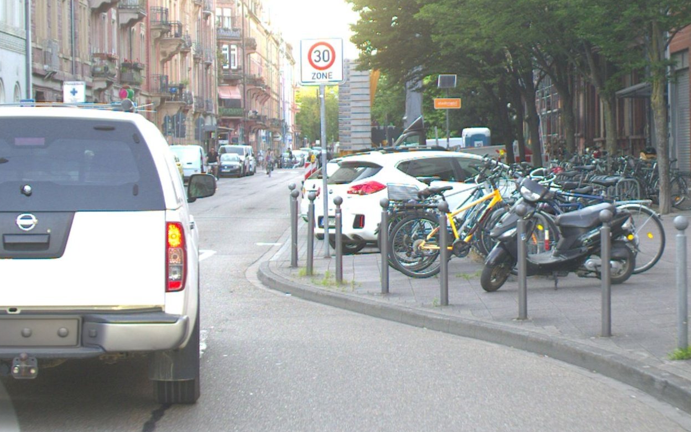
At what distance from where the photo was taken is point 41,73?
2461 inches

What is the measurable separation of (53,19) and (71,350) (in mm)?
55266

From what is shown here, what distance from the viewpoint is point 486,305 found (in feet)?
56.8

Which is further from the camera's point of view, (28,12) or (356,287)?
(28,12)

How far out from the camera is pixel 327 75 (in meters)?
25.1

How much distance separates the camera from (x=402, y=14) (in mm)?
58143

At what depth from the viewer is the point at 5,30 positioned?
56394 mm

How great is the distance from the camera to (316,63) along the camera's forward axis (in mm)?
24798

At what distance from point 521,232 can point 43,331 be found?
28.8 feet

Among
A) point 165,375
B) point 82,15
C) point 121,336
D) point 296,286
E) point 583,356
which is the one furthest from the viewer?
point 82,15

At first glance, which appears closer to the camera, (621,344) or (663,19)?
(621,344)

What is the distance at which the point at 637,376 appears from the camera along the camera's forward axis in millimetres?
12700

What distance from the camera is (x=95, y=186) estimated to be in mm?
11511

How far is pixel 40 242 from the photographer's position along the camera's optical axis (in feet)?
32.9

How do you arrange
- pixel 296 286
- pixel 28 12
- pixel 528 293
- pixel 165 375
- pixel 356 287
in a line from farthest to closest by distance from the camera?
1. pixel 28 12
2. pixel 296 286
3. pixel 356 287
4. pixel 528 293
5. pixel 165 375

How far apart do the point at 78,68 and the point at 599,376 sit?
5836cm

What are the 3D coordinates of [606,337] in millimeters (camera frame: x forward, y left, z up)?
(14493, -1997, -927)

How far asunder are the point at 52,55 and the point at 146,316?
5476 cm

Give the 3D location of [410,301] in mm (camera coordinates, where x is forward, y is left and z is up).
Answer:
(18071, -617, -808)

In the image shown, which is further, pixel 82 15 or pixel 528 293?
pixel 82 15

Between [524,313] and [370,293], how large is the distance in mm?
2700

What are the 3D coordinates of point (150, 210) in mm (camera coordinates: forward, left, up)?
(10097, 1035, 29)

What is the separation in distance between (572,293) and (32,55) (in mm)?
45085
